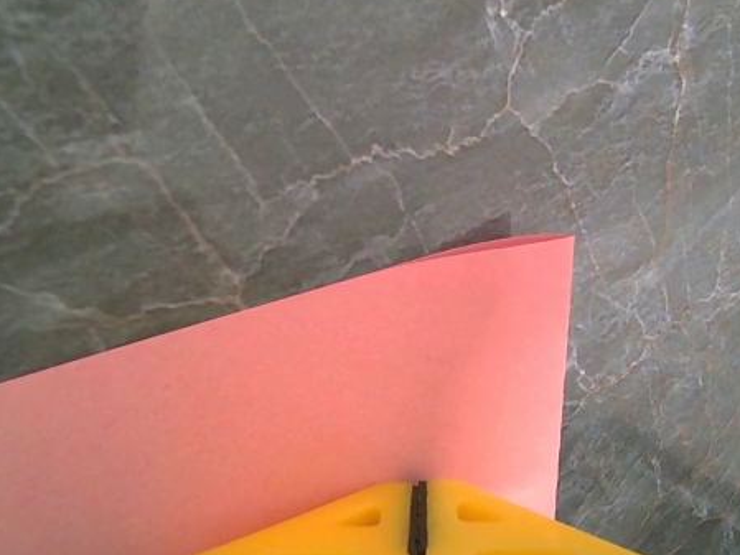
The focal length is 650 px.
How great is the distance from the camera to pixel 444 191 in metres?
0.079

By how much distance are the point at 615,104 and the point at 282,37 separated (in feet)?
0.164

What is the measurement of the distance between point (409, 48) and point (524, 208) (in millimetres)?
28

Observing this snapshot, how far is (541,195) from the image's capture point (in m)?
0.087

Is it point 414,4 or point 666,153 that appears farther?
point 666,153

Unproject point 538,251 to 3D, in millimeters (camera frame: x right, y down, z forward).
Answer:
(23, -4, 87)

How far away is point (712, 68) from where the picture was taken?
9.7 centimetres

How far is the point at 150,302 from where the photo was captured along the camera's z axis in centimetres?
6.6

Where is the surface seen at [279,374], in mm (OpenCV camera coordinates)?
(-10, 11, 74)

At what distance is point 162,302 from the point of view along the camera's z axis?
6.7 centimetres

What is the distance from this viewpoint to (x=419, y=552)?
0.228 feet

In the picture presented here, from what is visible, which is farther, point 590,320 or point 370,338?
point 590,320

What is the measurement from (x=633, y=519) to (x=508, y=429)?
0.177 feet

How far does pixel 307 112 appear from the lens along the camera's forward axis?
68 millimetres

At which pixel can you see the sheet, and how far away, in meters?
(251, 402), 0.073 meters

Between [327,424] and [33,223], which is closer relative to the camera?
[33,223]

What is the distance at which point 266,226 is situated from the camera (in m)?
0.069
